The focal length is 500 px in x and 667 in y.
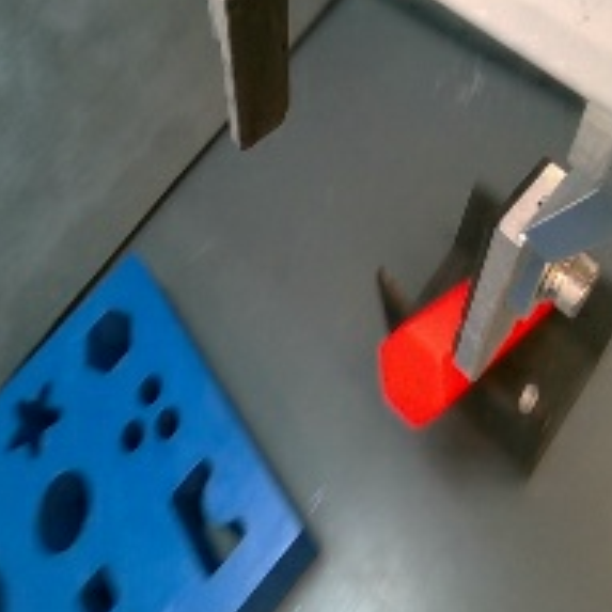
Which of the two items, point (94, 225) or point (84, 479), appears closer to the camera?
point (84, 479)

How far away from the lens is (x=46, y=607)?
1.048 feet

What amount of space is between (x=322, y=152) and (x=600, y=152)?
39.5 centimetres

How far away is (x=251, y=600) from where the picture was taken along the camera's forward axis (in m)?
0.295

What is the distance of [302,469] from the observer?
361 mm

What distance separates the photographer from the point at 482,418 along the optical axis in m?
0.316

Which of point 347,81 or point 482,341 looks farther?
point 347,81

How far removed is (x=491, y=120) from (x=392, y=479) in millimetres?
251

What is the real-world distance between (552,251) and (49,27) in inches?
18.93

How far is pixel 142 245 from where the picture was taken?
1.593 ft

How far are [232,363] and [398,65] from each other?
0.880 feet

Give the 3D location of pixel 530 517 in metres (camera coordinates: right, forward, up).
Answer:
(0.142, 0.309, -0.100)

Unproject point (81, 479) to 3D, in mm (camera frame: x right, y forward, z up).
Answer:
(-162, 364, -94)

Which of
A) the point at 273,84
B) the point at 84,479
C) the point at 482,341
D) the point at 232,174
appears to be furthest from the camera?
the point at 232,174

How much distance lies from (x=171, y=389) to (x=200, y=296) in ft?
0.335

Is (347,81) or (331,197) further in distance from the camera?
(347,81)

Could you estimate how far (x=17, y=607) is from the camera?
325 mm

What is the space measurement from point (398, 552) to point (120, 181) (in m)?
0.351

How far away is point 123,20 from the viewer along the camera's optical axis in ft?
1.540

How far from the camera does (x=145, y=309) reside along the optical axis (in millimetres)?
389

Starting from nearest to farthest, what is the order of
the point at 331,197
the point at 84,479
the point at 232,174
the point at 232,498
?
the point at 232,498
the point at 84,479
the point at 331,197
the point at 232,174

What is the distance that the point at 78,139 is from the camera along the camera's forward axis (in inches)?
18.28

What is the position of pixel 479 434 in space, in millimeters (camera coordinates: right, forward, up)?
(118, 336, -66)
